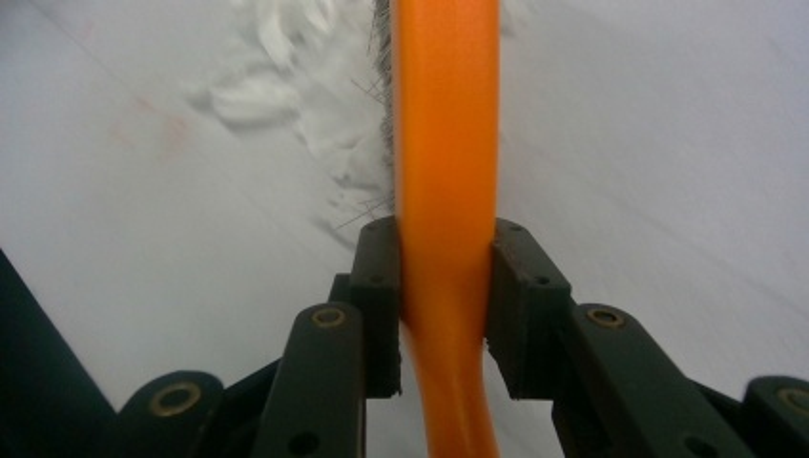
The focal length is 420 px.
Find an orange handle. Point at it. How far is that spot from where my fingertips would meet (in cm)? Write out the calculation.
Where the fingertips would meet: pixel (436, 252), depth ≈ 11.2 cm
Orange handle: pixel (445, 29), depth ≈ 8.4 cm
Forward = object depth - fingertip depth = 8.4 - 11.2 = -2.8 cm
Right of the fingertips ≈ 0.0 cm
Down from the fingertips ≈ -4.7 cm
Total distance = √(forward² + right² + down²) = √((-2.8)² + 0.0² + (-4.7)²) = 5.5 cm
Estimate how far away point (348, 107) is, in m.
0.19
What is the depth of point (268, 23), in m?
0.22
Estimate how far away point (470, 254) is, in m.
0.09
